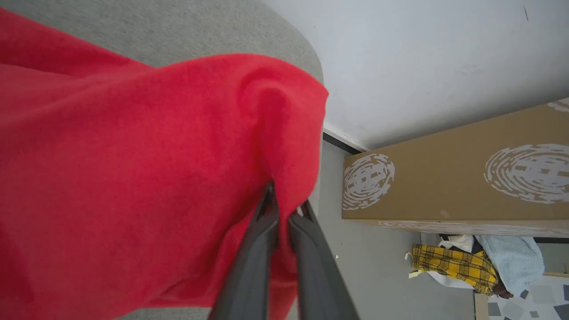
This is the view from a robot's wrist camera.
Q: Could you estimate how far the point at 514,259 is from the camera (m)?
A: ~0.801 m
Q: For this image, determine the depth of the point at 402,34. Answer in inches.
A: ~16.7 in
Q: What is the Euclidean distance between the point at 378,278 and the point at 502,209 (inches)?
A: ~19.6 in
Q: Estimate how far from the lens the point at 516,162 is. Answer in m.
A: ~0.443 m
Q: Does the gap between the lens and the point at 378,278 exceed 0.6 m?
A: Yes
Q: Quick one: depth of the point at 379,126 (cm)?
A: ~73.0 cm
